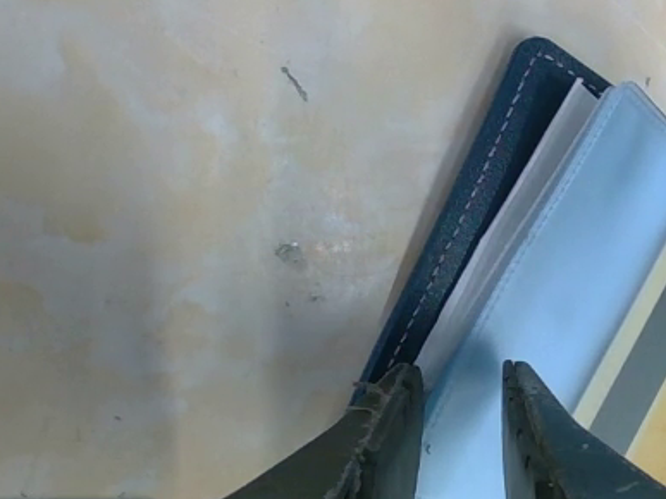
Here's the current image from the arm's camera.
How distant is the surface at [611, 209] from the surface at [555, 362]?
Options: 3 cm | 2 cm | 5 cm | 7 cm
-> 3 cm
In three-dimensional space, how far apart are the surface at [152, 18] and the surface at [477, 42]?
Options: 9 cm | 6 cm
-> 6 cm
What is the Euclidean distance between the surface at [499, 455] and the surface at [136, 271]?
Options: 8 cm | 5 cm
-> 8 cm
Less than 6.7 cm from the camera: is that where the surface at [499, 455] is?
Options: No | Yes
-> No
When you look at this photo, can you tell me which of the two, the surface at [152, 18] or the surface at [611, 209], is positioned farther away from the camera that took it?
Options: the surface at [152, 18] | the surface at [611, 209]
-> the surface at [611, 209]
